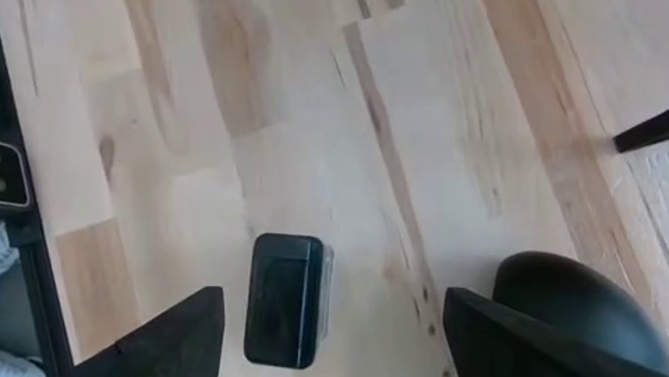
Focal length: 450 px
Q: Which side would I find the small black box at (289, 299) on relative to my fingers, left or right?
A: left
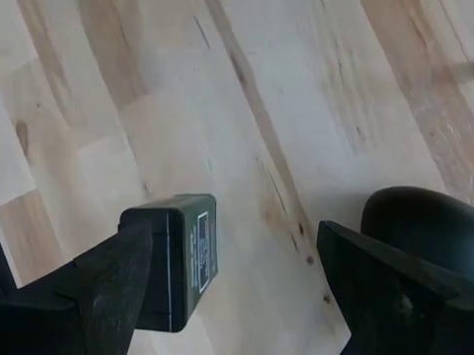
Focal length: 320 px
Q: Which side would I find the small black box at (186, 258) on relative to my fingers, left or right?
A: left
